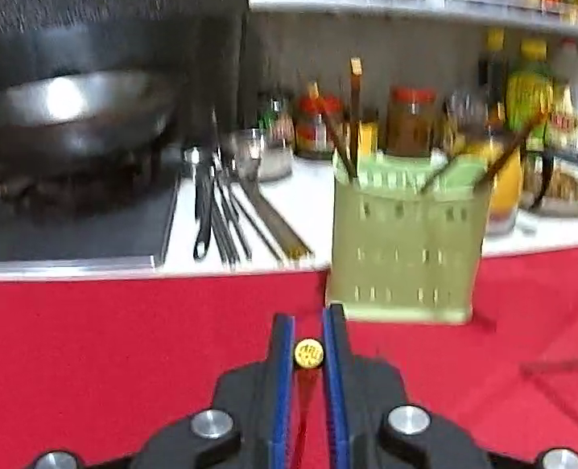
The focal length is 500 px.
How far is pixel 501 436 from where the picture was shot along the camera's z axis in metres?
0.315

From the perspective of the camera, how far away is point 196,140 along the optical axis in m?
0.898

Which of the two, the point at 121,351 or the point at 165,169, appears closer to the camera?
the point at 121,351

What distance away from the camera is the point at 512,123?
2.983 ft

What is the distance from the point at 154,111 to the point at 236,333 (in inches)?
12.61

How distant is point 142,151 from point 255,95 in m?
0.273

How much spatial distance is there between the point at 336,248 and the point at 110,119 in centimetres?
31.0

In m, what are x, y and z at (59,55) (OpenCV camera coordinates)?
(-0.418, -0.319, 0.788)

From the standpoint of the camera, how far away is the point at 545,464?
0.065 meters

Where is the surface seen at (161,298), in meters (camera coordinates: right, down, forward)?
(-0.125, 0.063, 0.473)

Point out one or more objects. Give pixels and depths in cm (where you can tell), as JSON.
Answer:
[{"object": "brown chopstick", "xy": [308, 352]}, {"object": "red cloth", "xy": [22, 391], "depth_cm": 34.3}, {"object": "pale green perforated holder", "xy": [409, 250], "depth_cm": 42.1}, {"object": "stove", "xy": [62, 232], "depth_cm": 58.3}]

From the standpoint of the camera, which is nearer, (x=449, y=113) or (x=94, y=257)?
(x=94, y=257)

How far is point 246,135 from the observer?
0.815m

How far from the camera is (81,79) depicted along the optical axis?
77.7 centimetres

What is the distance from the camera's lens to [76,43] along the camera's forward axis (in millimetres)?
785

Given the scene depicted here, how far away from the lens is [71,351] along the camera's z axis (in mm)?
394

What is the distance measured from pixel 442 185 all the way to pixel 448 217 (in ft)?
0.274

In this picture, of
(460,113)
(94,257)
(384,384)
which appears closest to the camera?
(384,384)
